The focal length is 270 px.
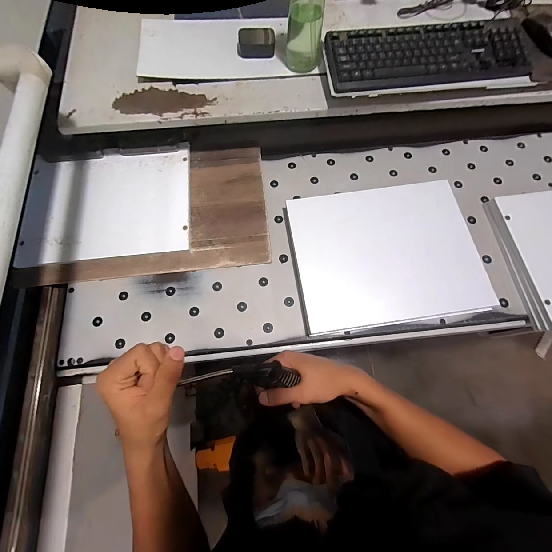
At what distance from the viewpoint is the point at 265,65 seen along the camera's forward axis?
2.070ft

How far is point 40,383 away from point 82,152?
1.701ft

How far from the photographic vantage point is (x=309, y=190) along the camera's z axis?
26.49 inches

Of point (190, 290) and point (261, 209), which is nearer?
point (190, 290)

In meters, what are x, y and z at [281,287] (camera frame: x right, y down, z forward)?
(0.011, 0.025, 0.590)

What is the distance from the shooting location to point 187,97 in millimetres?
593

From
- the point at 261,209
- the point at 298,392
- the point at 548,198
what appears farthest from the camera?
the point at 548,198

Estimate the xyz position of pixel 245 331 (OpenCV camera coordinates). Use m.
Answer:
(-0.063, 0.114, 0.561)

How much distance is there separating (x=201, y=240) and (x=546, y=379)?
1.80 metres

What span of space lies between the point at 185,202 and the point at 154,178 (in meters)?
0.10

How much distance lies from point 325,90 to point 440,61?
0.788 feet

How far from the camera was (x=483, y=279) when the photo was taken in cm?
56.3

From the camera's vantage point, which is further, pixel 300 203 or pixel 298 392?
pixel 300 203

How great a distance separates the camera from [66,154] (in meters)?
0.64

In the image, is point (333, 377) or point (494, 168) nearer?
point (333, 377)

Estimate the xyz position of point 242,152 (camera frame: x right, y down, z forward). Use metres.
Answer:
(-0.087, -0.314, 0.697)

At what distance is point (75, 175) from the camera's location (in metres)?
0.65

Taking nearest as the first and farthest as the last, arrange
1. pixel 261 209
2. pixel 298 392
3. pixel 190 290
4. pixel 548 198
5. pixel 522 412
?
pixel 298 392 < pixel 190 290 < pixel 261 209 < pixel 548 198 < pixel 522 412

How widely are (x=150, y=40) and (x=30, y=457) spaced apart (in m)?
0.90

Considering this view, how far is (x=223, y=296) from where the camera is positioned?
22.94 inches

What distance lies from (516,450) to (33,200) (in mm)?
2165

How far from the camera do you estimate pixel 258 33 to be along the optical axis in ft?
2.00

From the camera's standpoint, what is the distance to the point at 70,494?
1.662ft
